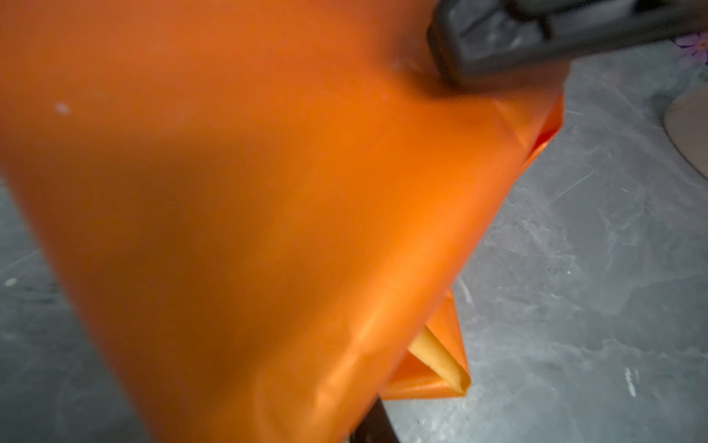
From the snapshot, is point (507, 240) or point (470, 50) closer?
point (470, 50)

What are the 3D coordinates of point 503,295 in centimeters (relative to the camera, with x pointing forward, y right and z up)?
(13.3, 8.8, -3.6)

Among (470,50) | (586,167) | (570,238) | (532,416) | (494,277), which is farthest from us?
(586,167)

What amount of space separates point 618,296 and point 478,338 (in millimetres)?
103

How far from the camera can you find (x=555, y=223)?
16.3 centimetres

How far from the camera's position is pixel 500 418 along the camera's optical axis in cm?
10.7

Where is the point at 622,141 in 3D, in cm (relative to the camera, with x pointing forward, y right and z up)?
(22.1, 25.3, 7.0)

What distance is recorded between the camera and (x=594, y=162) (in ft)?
0.656

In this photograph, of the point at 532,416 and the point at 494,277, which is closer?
the point at 532,416

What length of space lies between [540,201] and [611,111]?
17.1 centimetres

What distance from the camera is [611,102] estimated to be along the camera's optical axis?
24.9cm

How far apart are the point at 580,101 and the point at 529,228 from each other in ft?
0.583

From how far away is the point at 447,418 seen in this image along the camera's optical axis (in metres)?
0.103

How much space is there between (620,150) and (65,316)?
38.1cm

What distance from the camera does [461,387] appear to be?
10.1 cm

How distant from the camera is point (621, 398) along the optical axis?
0.121 meters

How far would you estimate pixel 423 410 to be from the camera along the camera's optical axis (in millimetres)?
102

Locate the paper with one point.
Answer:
[268, 191]
